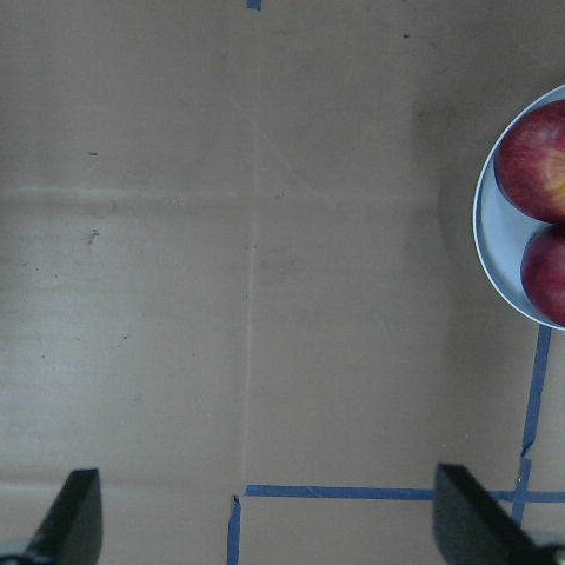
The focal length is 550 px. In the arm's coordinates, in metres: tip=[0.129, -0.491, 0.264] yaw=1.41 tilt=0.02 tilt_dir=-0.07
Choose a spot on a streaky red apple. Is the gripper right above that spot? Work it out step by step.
Streaky red apple: pixel (546, 155)
Where the gripper would land: (241, 318)
Error right in the picture ≈ 0.186 m
Error up in the picture ≈ 0.109 m
Picture right, in the arm's axes = (cos(yaw), sin(yaw)) = (cos(1.41), sin(1.41)) = (0.160, 0.987)
Picture up, in the arm's axes = (-sin(yaw), cos(yaw)) = (-0.987, 0.160)
Move = error right × picture right + error up × picture up = 0.186 × (0.160, 0.987) + 0.109 × (-0.987, 0.160) = (-0.078, 0.201) m
Target = tip + move = (0.129, -0.491) + (-0.078, 0.201) = (0.051, -0.290) m
Length of the move = √((-0.078)² + 0.201²) = 0.216 m
Lined up (within 0.02 m)? 0.216 ≥ 0.02, so no
